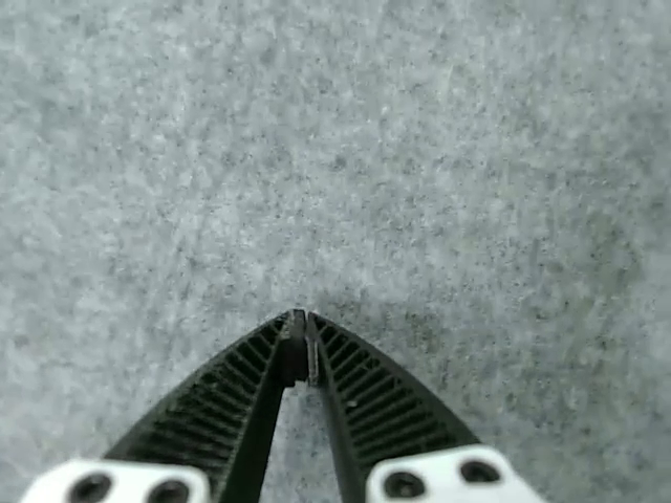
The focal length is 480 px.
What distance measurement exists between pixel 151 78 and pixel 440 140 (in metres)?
0.091

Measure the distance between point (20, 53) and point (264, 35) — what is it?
0.272 feet

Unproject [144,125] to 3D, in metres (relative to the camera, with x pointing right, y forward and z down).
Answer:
(-0.055, 0.148, -0.037)

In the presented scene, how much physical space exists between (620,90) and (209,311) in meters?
0.136

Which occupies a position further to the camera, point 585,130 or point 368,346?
point 585,130

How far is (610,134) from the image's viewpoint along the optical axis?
13.8 centimetres

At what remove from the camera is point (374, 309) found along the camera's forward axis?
136 millimetres

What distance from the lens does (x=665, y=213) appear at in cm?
13.5

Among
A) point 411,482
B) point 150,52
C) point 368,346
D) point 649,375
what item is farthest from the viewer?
point 150,52

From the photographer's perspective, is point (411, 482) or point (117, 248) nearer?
point (411, 482)

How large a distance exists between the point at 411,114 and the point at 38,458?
5.84 inches

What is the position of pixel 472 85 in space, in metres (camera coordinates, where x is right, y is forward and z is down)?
(0.044, 0.141, -0.047)

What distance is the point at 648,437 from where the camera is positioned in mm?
128

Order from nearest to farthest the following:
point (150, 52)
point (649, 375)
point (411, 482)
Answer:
point (411, 482) < point (649, 375) < point (150, 52)

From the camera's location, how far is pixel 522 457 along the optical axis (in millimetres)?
130

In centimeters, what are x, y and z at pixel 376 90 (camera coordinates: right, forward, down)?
(1.6, 14.2, -4.6)

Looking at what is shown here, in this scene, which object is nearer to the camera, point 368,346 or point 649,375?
point 368,346

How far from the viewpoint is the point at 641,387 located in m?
0.130

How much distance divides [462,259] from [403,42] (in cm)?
6.7

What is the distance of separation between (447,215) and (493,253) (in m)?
0.017

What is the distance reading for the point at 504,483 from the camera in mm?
71

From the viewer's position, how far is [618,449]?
129 millimetres

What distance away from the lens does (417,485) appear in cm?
7.2
